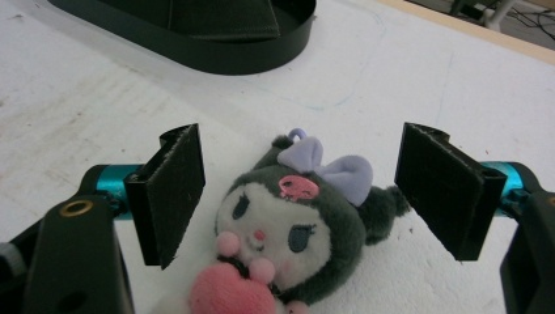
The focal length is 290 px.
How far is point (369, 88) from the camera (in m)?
0.245
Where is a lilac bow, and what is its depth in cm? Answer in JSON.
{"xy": [327, 168], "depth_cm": 14.2}
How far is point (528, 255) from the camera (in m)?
0.065
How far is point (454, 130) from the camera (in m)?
0.226
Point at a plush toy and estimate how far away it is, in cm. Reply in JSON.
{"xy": [295, 229], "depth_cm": 11.4}
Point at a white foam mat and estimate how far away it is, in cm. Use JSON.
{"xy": [98, 111], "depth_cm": 20.3}
